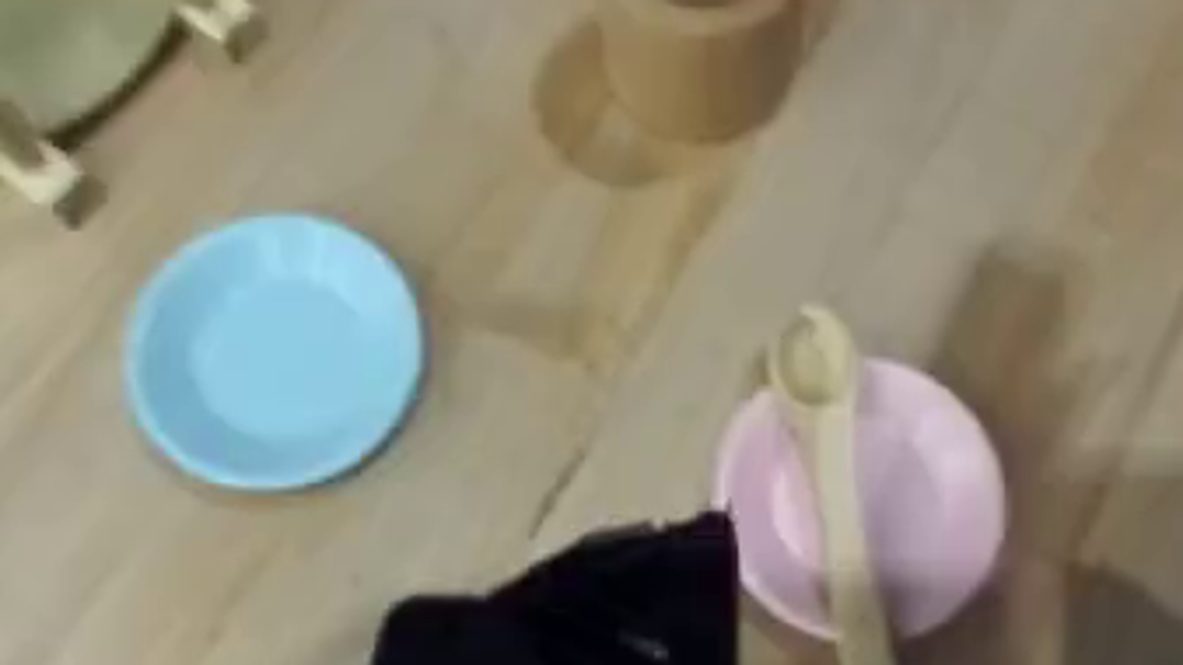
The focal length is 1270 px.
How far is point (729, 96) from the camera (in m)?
0.360
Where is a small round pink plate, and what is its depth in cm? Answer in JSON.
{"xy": [929, 477], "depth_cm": 35.2}
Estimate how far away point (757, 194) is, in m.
0.378
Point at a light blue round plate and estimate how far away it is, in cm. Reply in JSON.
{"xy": [271, 348], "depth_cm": 35.4}
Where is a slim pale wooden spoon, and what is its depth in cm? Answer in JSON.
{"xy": [831, 505], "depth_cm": 34.3}
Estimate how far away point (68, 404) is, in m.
0.351
